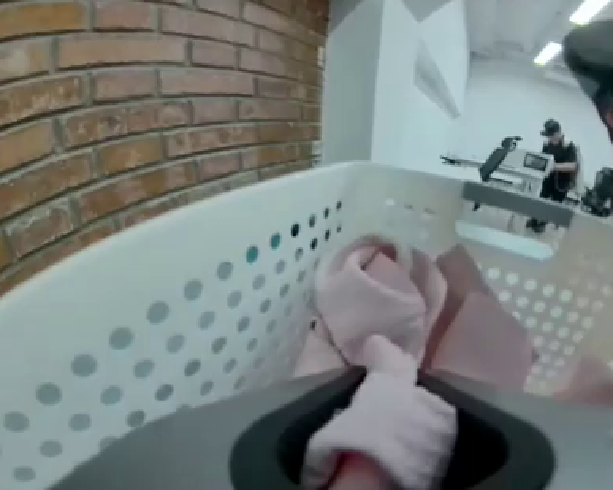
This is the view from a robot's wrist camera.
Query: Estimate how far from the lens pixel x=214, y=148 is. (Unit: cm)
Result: 52.1 centimetres
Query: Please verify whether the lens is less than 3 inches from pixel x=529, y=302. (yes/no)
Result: no
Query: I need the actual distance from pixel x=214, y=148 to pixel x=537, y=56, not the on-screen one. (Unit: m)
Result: 5.716 metres
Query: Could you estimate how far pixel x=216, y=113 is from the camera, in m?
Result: 0.494 metres
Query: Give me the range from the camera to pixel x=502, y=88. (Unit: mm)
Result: 3368 millimetres
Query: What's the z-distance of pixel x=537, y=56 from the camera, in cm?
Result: 237.9 centimetres
